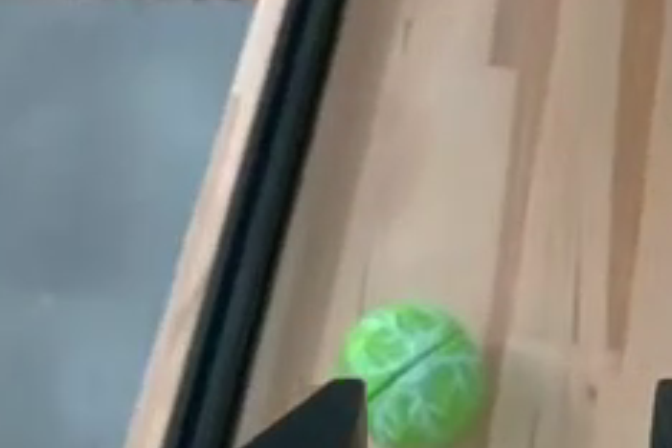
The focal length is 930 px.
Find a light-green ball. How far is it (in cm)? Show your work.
Location: (417, 377)
Edges: (382, 308), (451, 446)
Apparent size = sqrt((451 - 382)^2 + (446 - 308)^2) = 154 px
Physical size: about 5.2 cm
Distance = focal length * physical size / apparent size = 930 * 5.2 / 154 = 31.4 cm
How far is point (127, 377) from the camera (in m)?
1.35
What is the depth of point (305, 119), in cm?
39.7
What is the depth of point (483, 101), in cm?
39.0
